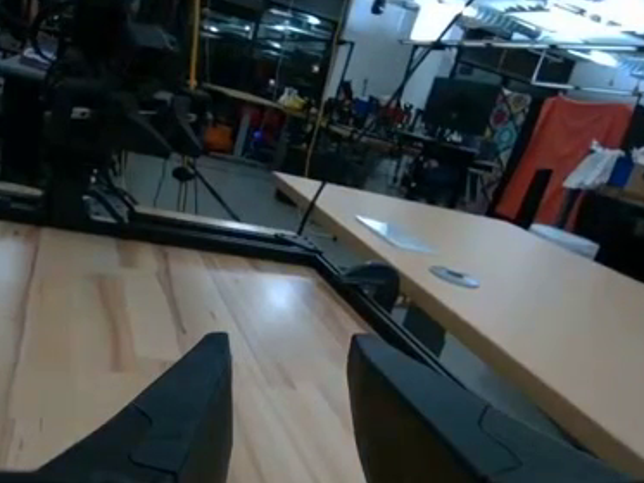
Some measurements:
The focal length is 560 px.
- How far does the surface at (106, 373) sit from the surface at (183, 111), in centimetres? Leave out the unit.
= 33.5
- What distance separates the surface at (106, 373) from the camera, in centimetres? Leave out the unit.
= 39.9
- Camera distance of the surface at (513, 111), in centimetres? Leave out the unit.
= 393.0
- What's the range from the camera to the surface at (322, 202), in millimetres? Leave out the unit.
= 1097
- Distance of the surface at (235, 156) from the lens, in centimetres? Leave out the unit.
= 402.1
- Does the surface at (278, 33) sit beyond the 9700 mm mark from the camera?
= nope
